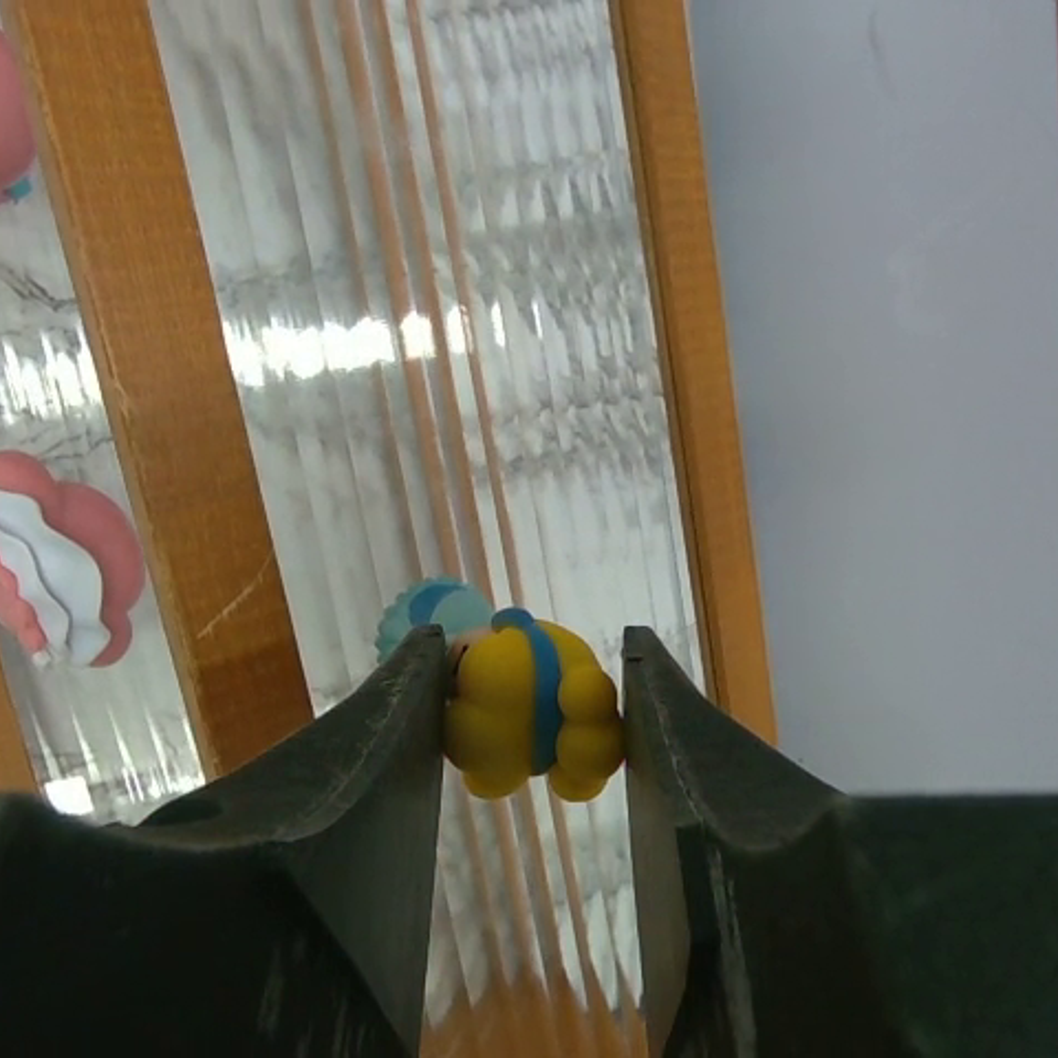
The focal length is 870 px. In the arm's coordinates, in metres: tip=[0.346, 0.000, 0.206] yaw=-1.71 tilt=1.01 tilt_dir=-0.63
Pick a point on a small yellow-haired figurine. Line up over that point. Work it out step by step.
Small yellow-haired figurine: at (534, 710)
Going straight down, the gripper lands at: (537, 647)
Gap right in the picture ≈ -0.010 m
Gap up in the picture ≈ -0.006 m
Picture right, in the arm's axes = (cos(yaw), sin(yaw)) = (cos(-1.71), sin(-1.71)) = (-0.139, -0.990)
Picture up, in the arm's axes = (-sin(yaw), cos(yaw)) = (0.990, -0.139)
Move = gap right × picture right + gap up × picture up = -0.010 × (-0.139, -0.990) + (-0.006) × (0.990, -0.139) = (-0.005, 0.011) m
New position = tip + move = (0.346, 0.000) + (-0.005, 0.011) = (0.341, 0.011) m
Length of the move = √((-0.005)² + 0.011²) = 0.012 m
Lined up before the move (within 0.02 m)? 0.012 < 0.02, so yes
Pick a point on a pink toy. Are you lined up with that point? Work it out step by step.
Pink toy: at (54, 563)
Going straight down, the gripper lands at: (537, 647)
Gap right in the picture ≈ -0.061 m
Gap up in the picture ≈ 0.014 m
Picture right, in the arm's axes = (cos(yaw), sin(yaw)) = (cos(-1.71), sin(-1.71)) = (-0.139, -0.990)
Picture up, in the arm's axes = (-sin(yaw), cos(yaw)) = (0.990, -0.139)
Move = gap right × picture right + gap up × picture up = -0.061 × (-0.139, -0.990) + 0.014 × (0.990, -0.139) = (0.022, 0.058) m
New position = tip + move = (0.346, 0.000) + (0.022, 0.058) = (0.368, 0.058) m
Length of the move = √(0.022² + 0.058²) = 0.062 m
Lined up (within 0.02 m)? 0.062 ≥ 0.02, so no
